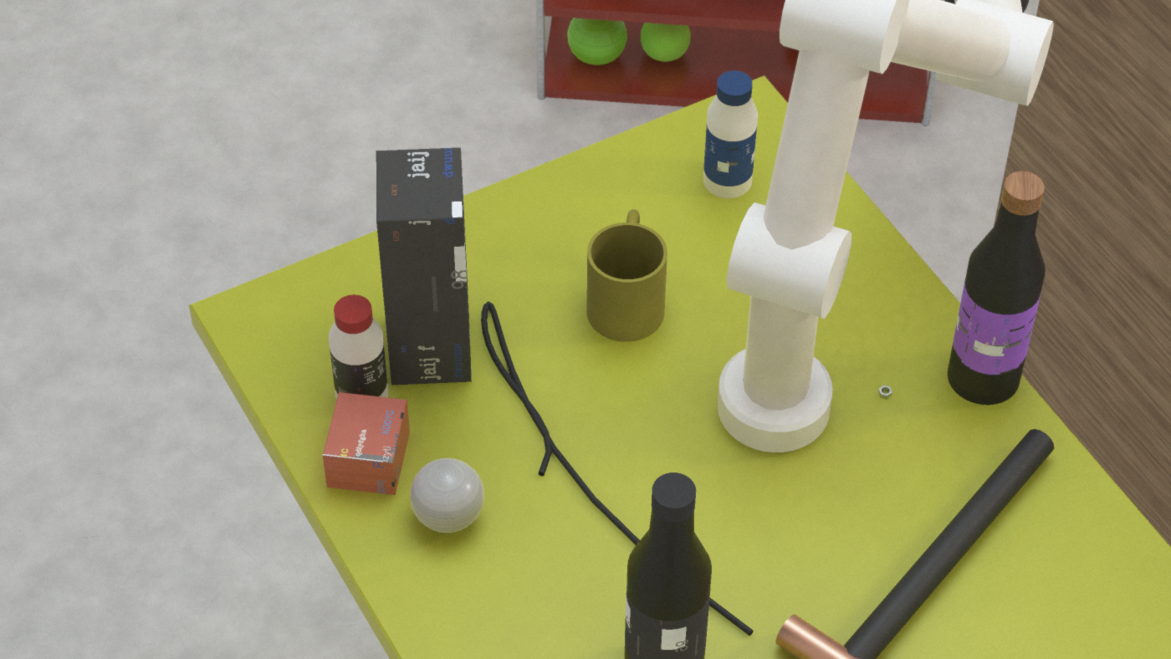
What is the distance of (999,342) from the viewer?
190.1 centimetres

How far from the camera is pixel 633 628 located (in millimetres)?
1723

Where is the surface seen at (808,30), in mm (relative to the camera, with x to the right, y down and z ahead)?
(159, -213, 1702)

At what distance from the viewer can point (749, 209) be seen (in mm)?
1803

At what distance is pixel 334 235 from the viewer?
3.17m

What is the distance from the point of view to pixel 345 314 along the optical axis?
1.88 m

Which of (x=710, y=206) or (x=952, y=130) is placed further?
(x=952, y=130)

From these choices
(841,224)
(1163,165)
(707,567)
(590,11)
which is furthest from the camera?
(590,11)

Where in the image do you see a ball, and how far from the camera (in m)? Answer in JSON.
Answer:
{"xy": [447, 495], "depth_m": 1.837}

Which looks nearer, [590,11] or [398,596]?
[398,596]

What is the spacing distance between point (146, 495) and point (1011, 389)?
129.4 centimetres

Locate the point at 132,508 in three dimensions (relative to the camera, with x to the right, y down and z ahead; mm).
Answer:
(-546, 215, 2883)

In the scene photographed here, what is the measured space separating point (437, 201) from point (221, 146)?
1497 millimetres

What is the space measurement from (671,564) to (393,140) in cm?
170.6

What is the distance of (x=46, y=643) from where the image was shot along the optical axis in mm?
2760

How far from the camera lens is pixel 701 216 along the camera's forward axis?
209.6cm

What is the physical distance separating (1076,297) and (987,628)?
775 mm

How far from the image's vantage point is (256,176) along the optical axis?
10.613 ft
